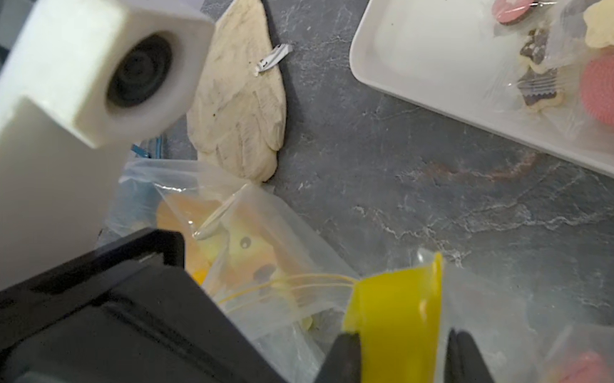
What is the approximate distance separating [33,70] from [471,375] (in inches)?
3.48

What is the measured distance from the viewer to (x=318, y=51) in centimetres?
42.7

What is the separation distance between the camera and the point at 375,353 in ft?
0.31

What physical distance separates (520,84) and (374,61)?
0.405 ft

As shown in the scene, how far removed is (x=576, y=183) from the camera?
23.7cm

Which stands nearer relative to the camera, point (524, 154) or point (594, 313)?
point (594, 313)

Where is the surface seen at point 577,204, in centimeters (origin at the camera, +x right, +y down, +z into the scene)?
(14.2, 0.7, 23.6)

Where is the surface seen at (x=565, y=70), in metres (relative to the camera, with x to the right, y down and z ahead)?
(0.141, -0.061, 0.235)

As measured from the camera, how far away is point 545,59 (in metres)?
0.24

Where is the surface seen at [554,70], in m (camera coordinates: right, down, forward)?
(0.138, -0.062, 0.241)

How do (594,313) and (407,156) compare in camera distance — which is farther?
(407,156)

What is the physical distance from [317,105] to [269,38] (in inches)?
4.73

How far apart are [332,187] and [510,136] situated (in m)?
0.15

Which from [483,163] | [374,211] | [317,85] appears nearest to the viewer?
[483,163]

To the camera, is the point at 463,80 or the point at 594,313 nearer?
the point at 594,313

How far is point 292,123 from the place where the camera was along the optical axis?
17.02 inches

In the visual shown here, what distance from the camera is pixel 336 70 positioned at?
40.2cm

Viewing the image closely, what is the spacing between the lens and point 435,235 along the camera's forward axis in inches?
11.77

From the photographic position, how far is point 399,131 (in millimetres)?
336

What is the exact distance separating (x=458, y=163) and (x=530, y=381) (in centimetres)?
11.7

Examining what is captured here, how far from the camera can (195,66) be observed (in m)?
0.10

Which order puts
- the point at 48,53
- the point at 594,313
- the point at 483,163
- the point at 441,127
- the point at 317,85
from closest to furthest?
the point at 48,53 → the point at 594,313 → the point at 483,163 → the point at 441,127 → the point at 317,85

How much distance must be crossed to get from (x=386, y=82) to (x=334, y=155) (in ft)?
0.23
